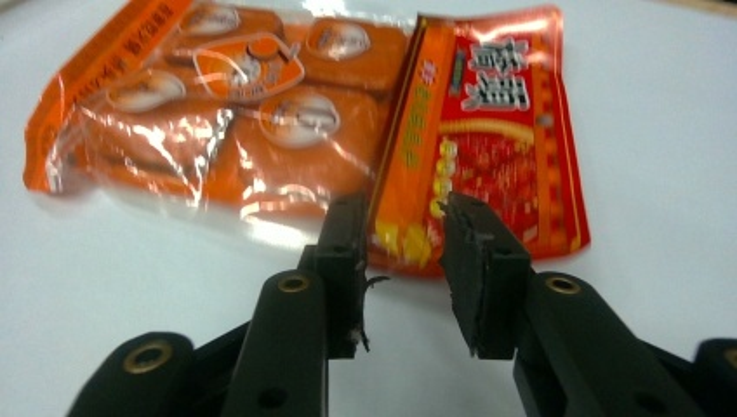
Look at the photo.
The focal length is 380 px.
Find the distance between the orange bag near x=216, y=122 and the camera.
(A) 17.8 cm
(B) 83.8 cm
(C) 38.6 cm
Answer: A
How far back from the lens is the red packet near x=506, y=131?
(A) 8.7 cm
(B) 18.5 cm
Answer: B
From this vantage point, how far off is the point at x=226, y=273?
(A) 16.6 cm
(B) 34.4 cm
Answer: A
Give an estimate of the distance between the red packet near x=506, y=131 and the point at x=372, y=315.
(A) 51.8 cm
(B) 112.9 cm
(C) 23.8 cm
(D) 10.9 cm
Answer: D
Checking: how far is the orange bag near x=216, y=122 from the point at x=461, y=127?
(A) 43.0 cm
(B) 11.8 cm
(C) 6.2 cm
(D) 22.6 cm
Answer: B
